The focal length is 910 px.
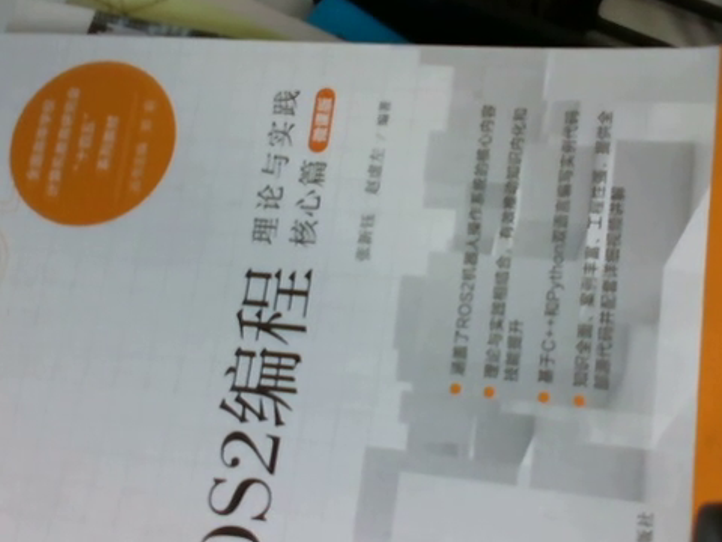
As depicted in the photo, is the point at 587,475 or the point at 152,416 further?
the point at 152,416

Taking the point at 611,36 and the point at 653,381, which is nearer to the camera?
the point at 653,381

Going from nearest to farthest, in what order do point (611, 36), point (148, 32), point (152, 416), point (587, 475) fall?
point (587, 475) → point (152, 416) → point (148, 32) → point (611, 36)

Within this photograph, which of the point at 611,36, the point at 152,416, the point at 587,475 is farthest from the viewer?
the point at 611,36

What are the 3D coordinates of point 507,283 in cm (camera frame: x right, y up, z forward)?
(3.8, -0.3, 23.5)

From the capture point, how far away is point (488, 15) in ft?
1.001

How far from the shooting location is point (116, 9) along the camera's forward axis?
0.326 metres

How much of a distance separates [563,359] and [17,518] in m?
0.150

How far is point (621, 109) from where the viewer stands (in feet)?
0.797

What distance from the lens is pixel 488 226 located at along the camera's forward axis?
0.241m

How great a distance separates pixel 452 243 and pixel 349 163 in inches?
1.49

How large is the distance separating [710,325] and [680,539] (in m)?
0.052

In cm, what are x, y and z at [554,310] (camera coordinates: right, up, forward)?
(4.9, -1.0, 23.0)

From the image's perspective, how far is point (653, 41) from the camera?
386mm

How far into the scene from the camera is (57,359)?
257 millimetres

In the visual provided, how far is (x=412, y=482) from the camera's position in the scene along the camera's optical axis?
0.224 metres

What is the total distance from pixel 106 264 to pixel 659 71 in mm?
161

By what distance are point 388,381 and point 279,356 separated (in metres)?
0.031

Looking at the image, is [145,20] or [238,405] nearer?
[238,405]

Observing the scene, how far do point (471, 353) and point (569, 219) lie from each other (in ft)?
0.143

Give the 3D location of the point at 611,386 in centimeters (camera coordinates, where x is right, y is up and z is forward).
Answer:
(6.1, -2.8, 22.1)

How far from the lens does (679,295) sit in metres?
0.224

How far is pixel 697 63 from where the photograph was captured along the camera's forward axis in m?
0.241
